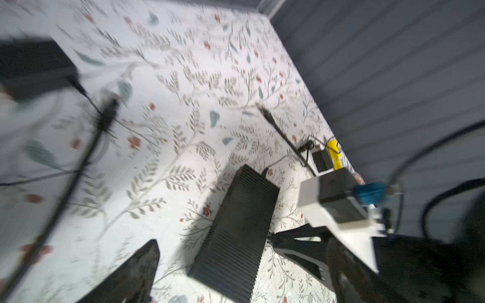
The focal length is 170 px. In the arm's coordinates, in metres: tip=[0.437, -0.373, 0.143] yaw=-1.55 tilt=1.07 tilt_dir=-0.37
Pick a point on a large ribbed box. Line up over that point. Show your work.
Large ribbed box: at (228, 258)
Spot straight below the gripper: (175, 249)
Error right in the image: about 0.049 m
Error up in the image: about -0.009 m
Image right, in the arm's axes = (cos(yaw), sin(yaw)) = (cos(-1.55), sin(-1.55)) = (0.021, -1.000)
Image up, in the arm's axes = (-sin(yaw), cos(yaw)) = (1.000, 0.021)
Move = error right * image right + error up * image up = 0.049 * (0.021, -1.000) + (-0.009) * (1.000, 0.021) = (-0.008, -0.049) m
Goal = tip + move = (0.437, -0.373) + (-0.008, -0.049) = (0.429, -0.422) m
Length of the move = sqrt((-0.008)^2 + (-0.049)^2) = 0.050 m
Lined up before the move (within 0.02 m)? 0.050 >= 0.02, so no
